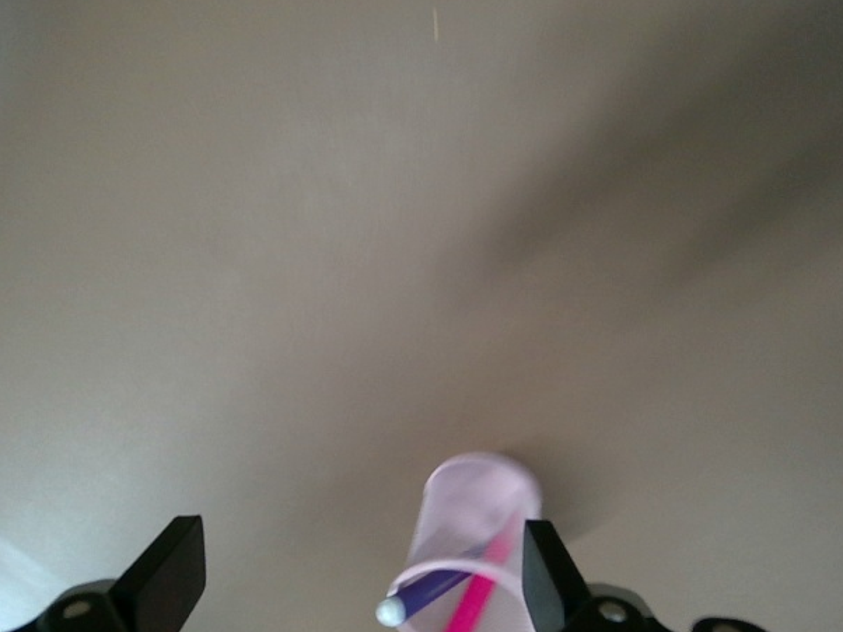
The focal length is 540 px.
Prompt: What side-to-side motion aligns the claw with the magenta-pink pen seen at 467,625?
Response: right 0.051 m

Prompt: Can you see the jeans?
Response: no

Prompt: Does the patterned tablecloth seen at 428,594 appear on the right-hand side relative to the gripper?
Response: can't see any patterned tablecloth

